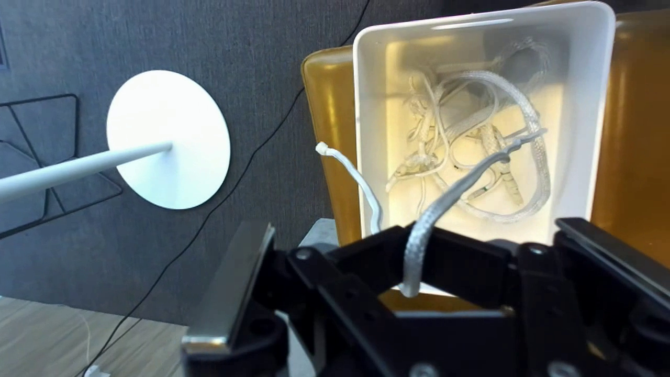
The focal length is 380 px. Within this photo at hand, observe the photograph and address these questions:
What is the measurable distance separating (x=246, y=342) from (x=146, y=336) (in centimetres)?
202.7

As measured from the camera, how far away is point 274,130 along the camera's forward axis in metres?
1.52

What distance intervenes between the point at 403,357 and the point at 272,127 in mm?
1491

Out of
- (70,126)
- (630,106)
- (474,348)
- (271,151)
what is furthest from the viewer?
(70,126)

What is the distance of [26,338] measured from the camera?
1.83 meters

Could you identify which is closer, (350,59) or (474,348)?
(474,348)

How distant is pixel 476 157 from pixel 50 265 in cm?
225.7

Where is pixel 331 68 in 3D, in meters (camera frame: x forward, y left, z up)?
(0.670, 0.006, 0.210)

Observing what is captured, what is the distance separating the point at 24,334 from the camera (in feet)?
6.08

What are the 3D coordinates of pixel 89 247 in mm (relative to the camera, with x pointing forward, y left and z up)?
(1921, 1226, -293)

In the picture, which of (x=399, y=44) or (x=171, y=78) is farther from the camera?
(x=171, y=78)

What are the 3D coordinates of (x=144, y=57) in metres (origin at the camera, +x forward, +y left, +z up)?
(1.586, 0.786, 0.543)

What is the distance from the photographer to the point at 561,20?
515 mm

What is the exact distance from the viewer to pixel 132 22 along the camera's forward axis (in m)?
1.55

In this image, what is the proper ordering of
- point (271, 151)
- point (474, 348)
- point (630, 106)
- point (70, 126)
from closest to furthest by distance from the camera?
point (474, 348) < point (630, 106) < point (271, 151) < point (70, 126)

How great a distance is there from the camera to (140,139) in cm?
168.7

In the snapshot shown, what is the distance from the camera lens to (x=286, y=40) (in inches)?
55.41

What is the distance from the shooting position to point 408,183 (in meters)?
0.69

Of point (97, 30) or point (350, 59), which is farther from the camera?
point (97, 30)

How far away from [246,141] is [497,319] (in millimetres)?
1541

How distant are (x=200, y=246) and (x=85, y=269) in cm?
71.5

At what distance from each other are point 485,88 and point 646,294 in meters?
0.57

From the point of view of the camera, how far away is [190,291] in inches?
71.65
